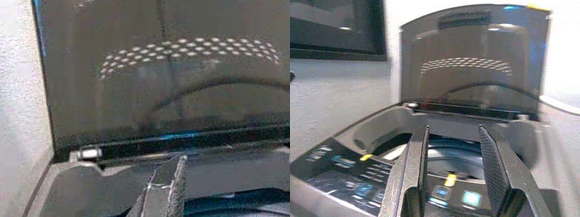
<question>distance from camera to the surface at (164, 27)?</question>
<answer>0.505 metres</answer>
<question>Estimate the true distance between the surface at (281, 13) and the surface at (234, 166).</question>
<answer>0.233 metres</answer>
<question>Tell me how far into the scene the surface at (234, 166) sits, measured from the camera.</question>
<answer>0.518 metres</answer>
<question>The surface at (164, 198) to the surface at (70, 143), how far?</question>
<answer>0.465 metres</answer>
<question>What's the distance to the surface at (136, 142) from the camera position?</question>
<answer>0.527 metres</answer>
<question>Depth estimate for the surface at (62, 202), please.</question>
<answer>0.460 metres</answer>
